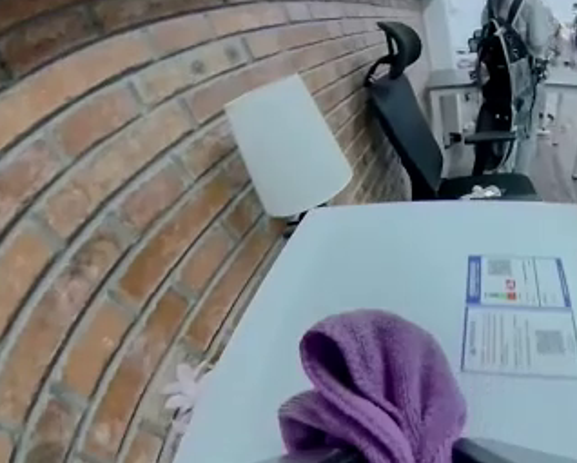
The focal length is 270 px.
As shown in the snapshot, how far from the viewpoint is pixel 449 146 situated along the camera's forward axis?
2.468 m

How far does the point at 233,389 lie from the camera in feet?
0.580

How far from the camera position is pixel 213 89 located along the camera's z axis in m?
0.468

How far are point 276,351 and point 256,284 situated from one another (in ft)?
1.091

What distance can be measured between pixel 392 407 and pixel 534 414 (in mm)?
80

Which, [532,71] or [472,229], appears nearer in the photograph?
[472,229]

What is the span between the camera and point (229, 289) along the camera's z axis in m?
0.463

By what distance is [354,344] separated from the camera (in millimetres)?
87

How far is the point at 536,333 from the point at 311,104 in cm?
41.2

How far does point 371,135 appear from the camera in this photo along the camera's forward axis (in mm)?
992

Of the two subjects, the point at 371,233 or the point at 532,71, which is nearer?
the point at 371,233

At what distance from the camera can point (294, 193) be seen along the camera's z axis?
1.388 ft

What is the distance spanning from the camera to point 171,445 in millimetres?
324

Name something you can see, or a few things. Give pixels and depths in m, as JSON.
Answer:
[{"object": "purple cloth", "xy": [381, 387], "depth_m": 0.078}]

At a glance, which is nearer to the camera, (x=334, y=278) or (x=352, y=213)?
(x=334, y=278)

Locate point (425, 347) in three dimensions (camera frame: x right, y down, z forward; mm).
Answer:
(47, 41, 83)

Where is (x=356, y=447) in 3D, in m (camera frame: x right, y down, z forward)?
(0.016, 0.068, 0.068)

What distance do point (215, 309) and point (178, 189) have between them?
0.590 ft
